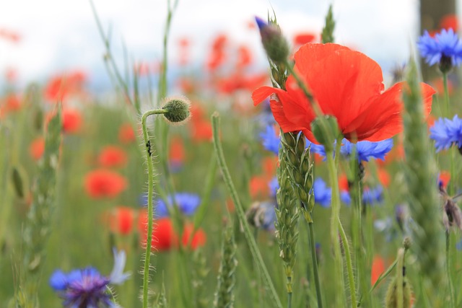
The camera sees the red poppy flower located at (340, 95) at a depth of 15 inches.
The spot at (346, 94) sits 15 inches from the camera.
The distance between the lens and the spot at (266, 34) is 14 inches.
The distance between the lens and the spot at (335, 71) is 15 inches.
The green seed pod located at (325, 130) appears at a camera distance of 13 inches.
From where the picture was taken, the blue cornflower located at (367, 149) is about 19 inches away.
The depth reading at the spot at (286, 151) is 15 inches.
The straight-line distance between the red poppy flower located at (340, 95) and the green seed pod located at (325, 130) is 2 inches.
